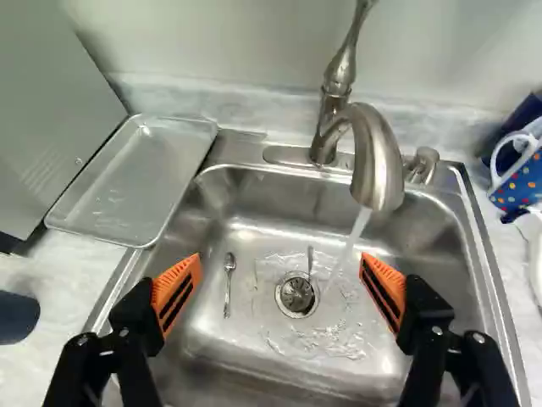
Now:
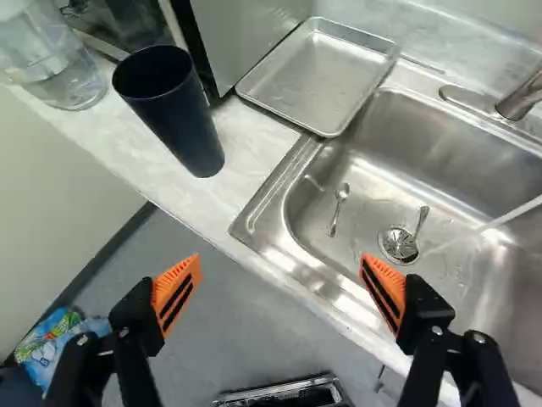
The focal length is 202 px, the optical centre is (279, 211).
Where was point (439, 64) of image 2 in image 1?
[259, 127]
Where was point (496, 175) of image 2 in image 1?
[343, 206]
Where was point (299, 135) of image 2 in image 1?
[124, 249]
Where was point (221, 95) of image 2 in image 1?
[25, 236]
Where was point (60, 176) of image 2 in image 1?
out of view
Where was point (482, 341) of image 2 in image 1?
on the gripper
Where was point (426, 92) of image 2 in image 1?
[251, 159]
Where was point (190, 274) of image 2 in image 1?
on the gripper
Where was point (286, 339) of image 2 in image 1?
out of view
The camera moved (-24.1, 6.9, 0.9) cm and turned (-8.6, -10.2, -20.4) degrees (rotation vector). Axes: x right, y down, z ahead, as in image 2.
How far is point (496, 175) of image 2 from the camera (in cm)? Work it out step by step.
In image 1: (343, 206)
Lens distortion: too large to triangulate
Estimated depth ≈ 43.4 cm
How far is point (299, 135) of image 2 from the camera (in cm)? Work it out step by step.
In image 1: (124, 249)
Lens distortion: small
With the camera's turn undone = (124, 249) rotated by (8.6, 10.2, 20.4) degrees = (176, 172)
Shift in x = 176 - 299 = -123 px
Pixels from centre = 176 - 279 = -103 px
Depth = (focal length · move right - pixels from centre · move ahead) / shift = (202 · (-24.1) - (-103) · 0.9) / (-123) = (-4868.2 - (-92.7)) / (-123) = -4775.5 / (-123) = 38.8 cm
